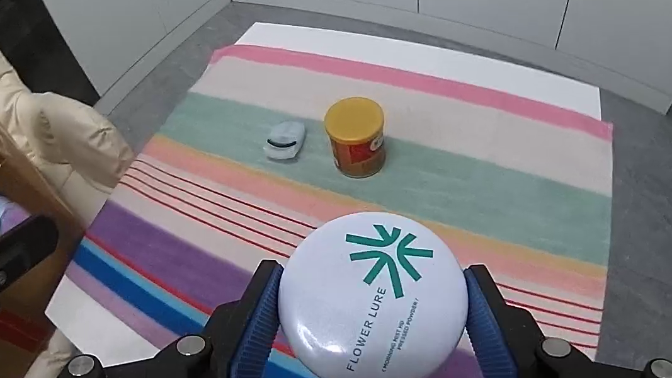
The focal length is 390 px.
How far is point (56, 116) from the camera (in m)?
0.424
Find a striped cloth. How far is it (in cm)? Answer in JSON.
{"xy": [509, 176], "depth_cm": 38.6}
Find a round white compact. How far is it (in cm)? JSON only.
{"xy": [372, 290], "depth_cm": 10.5}
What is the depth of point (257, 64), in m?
0.529
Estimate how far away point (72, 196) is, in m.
0.475
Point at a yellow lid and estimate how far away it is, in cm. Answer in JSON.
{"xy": [351, 119], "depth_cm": 36.7}
